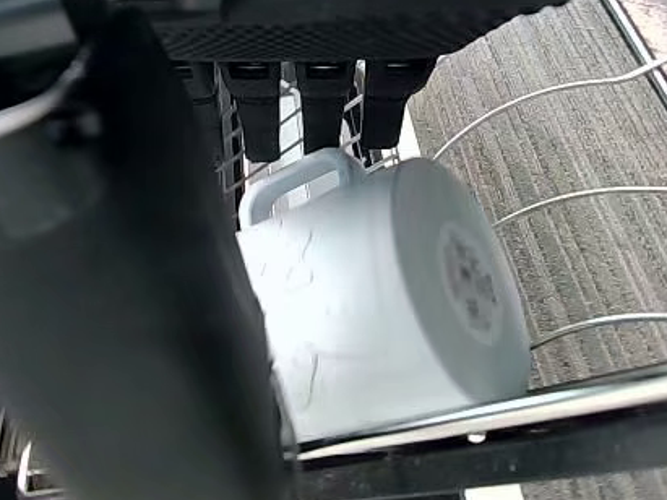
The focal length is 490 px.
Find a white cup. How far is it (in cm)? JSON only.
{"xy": [382, 315], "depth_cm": 9.3}
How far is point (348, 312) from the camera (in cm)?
9.7
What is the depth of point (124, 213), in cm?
4.6
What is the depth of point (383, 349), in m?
0.093
